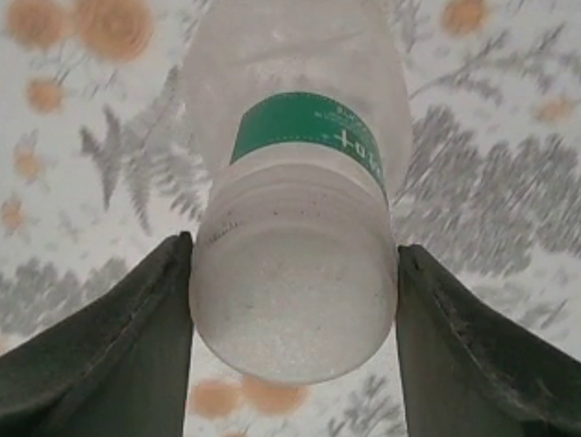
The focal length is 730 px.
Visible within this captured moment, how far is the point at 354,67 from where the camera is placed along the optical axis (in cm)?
20.8

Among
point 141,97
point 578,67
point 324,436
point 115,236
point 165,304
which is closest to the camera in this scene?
point 165,304

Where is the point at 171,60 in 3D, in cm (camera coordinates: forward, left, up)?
(37.0, 6.1, 8.1)

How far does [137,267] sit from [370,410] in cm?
35.9

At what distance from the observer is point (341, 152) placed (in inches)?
5.99

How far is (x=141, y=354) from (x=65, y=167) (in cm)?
32.8

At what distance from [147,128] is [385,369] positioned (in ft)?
0.657

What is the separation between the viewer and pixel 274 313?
135 mm

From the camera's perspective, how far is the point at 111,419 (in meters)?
0.084

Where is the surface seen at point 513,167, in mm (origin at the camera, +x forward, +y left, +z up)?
(378, -117, 27)

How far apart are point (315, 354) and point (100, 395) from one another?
6.5cm

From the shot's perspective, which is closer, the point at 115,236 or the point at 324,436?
the point at 115,236

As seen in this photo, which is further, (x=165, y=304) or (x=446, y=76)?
(x=446, y=76)

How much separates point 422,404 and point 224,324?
0.039 m

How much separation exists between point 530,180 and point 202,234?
11.09 inches

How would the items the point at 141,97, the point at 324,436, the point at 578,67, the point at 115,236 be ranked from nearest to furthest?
the point at 578,67 → the point at 141,97 → the point at 115,236 → the point at 324,436

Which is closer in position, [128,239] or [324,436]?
[128,239]

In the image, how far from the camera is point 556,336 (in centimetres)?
42.2

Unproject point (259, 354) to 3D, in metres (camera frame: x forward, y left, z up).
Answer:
(0.139, 0.006, -0.025)

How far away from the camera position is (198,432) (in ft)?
1.580

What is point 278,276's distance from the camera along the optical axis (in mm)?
132

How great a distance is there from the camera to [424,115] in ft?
1.212

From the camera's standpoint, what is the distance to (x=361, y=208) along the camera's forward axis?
0.446 feet
